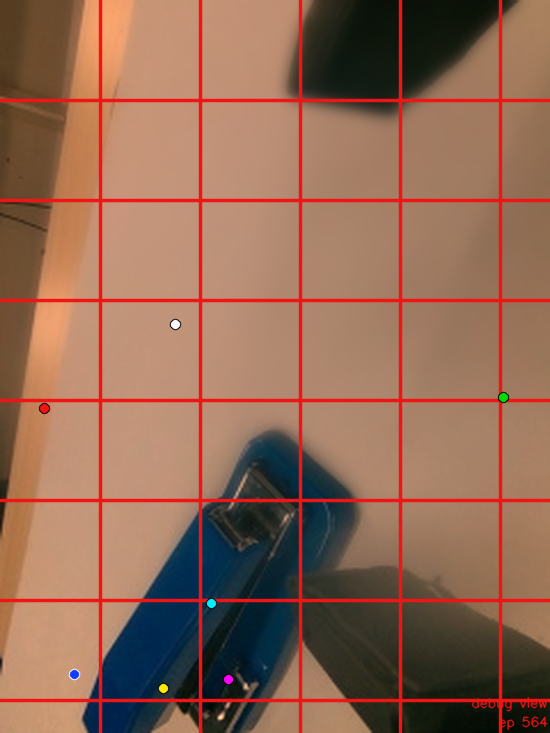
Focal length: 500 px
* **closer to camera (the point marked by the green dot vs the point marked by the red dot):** The point marked by the green dot
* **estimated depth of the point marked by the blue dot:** 328 mm
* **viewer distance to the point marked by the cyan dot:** 158 mm
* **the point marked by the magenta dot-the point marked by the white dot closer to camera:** The point marked by the magenta dot
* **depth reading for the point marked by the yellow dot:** 167 mm
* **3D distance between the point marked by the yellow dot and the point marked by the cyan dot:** 40 mm
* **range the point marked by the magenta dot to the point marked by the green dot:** 150 mm
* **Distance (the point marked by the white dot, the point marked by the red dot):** 215 mm
